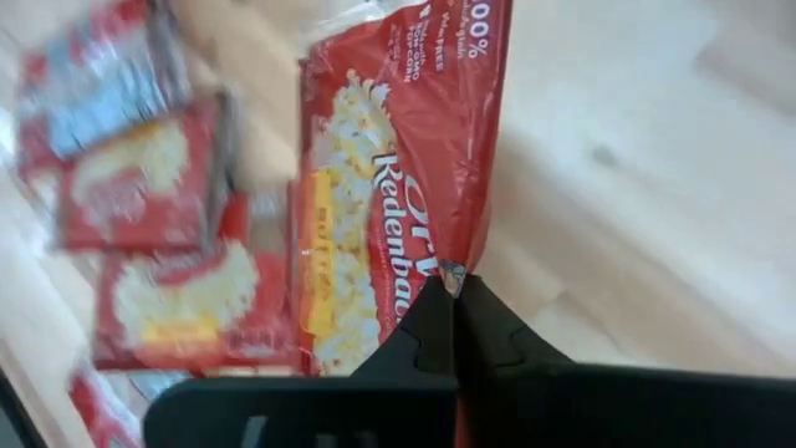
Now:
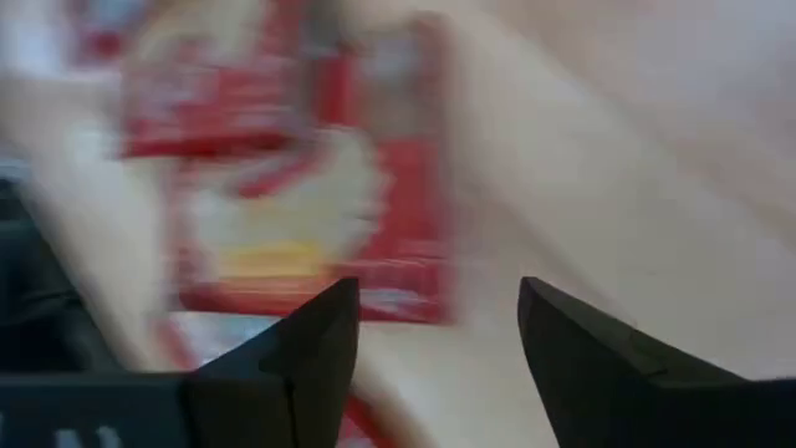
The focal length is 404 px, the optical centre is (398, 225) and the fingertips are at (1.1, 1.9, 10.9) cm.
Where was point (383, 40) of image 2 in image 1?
[265, 192]
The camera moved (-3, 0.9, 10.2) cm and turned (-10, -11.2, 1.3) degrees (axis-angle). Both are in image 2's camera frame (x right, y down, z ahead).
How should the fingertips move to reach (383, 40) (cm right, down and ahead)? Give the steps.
Match in image 1: (265, 192)
Lens distortion: small
With the camera's turn undone = (265, 192) rotated by (10, 11.2, -1.3) degrees = (344, 124)
Shift in y = 124 - 40 = 84 px
Pixels from centre = 124 - 225 = -101 px
Depth = (focal length * move down - pixels from centre * move ahead) / shift = (404 * 0.9 - (-101) * 10.2) / 84 = (363.6 - (-1030.2)) / 84 = 1393.8 / 84 = 16.6 cm
Right of the camera = (x - centre x) * depth / focal length = (383 - 398) * 16.6 / 404 = -0.6 cm
Down from the camera = (y - centre y) * depth / focal length = (40 - 225) * 16.6 / 404 = -7.6 cm
Offset = (right, down, depth) - fingertips = (-0.6, -7.6, 16.6) - (1.1, 1.9, 10.9) = (-1.7, -9.5, 5.7) cm
Between the fingers? no
